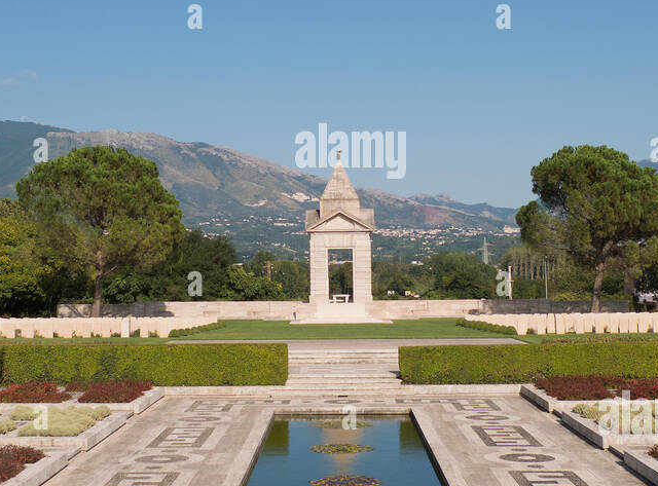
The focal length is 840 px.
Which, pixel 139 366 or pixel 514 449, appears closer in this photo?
pixel 514 449

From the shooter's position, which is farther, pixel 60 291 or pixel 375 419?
pixel 60 291

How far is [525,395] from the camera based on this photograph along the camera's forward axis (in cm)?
2855

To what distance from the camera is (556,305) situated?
58888 millimetres

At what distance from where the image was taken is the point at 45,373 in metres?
31.0

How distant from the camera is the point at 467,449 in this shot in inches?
801

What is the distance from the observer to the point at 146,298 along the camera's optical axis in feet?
229

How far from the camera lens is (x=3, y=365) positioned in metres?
31.1

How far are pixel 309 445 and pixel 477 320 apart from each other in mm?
29680

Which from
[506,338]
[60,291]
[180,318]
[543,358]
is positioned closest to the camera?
[543,358]

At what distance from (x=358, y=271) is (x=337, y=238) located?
9.09 feet

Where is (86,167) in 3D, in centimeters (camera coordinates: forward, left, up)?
(5490, 1565, 488)

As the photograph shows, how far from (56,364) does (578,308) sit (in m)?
39.3

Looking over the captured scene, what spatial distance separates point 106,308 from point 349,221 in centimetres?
1885

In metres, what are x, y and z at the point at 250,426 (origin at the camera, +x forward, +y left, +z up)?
(23.72, 2.16, -5.07)

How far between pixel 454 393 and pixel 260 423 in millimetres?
8214

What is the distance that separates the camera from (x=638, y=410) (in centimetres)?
2359

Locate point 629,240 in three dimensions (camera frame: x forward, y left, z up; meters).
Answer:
(56.22, -20.19, 0.15)

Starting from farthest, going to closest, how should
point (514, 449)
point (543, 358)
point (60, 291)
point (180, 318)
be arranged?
point (60, 291), point (180, 318), point (543, 358), point (514, 449)

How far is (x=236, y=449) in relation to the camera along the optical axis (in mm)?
20698

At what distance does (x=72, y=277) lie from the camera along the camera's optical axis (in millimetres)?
62695

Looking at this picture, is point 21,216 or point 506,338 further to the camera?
point 21,216

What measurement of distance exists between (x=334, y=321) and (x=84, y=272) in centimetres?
1857
